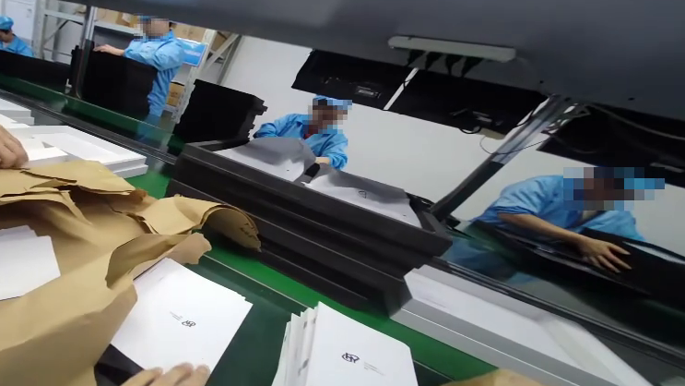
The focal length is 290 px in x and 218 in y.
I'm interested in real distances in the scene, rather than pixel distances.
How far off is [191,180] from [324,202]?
0.239m

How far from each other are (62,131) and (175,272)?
76.1cm

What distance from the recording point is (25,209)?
1.035ft

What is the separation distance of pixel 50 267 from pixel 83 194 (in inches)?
9.77

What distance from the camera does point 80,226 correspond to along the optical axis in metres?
0.360

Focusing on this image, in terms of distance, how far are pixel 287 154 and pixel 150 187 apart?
1.235ft

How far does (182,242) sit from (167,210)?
101mm

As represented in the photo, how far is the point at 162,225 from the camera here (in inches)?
14.69

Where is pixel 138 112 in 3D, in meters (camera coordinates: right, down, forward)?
(-1.187, -0.688, 1.482)

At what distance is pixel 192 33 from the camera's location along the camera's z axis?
199.0 centimetres

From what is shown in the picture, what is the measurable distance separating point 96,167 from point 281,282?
0.445 metres

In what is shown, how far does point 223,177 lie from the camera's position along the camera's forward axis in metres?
0.471

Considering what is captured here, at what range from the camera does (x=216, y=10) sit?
108.8 cm

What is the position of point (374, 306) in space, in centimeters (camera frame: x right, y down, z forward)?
(4.6, 25.8, 59.0)

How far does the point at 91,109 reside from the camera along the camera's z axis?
4.519 feet

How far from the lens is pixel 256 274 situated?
52.2 cm

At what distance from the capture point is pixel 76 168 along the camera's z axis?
376mm

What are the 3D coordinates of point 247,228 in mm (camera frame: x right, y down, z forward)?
(-142, 82, 476)
